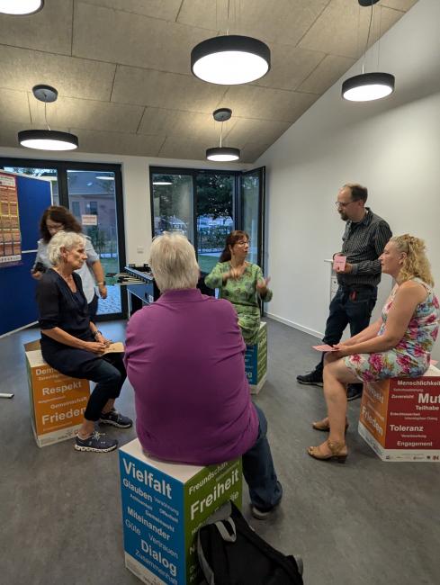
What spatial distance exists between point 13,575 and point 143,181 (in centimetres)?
465

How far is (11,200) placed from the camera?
3.30 meters

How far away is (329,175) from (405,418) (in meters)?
2.95

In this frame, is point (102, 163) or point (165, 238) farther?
point (102, 163)

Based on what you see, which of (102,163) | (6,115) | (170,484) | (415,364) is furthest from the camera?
(102,163)

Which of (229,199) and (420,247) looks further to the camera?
(229,199)

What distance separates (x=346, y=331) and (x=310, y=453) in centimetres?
216

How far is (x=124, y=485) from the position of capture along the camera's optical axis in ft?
4.68

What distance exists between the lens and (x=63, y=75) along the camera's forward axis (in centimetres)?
340

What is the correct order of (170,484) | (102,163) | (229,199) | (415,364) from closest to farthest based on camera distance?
(170,484), (415,364), (102,163), (229,199)

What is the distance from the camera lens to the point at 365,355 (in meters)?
2.14

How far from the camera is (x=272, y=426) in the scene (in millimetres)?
2562

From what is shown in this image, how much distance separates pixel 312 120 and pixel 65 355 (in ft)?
12.7

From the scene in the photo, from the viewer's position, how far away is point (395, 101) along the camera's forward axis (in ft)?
10.9

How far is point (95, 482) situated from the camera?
1993 millimetres

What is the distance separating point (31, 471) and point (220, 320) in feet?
5.33

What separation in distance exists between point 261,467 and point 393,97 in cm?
334

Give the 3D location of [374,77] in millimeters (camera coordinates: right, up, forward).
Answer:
(1105, 1533, 2650)

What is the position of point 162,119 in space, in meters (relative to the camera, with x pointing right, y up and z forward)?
(-0.67, 2.02, 4.33)

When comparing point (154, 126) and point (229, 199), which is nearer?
point (154, 126)

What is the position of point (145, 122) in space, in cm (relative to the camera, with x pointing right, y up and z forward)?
(-88, 199, 436)

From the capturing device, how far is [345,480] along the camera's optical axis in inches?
79.1

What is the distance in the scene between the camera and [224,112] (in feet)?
13.9
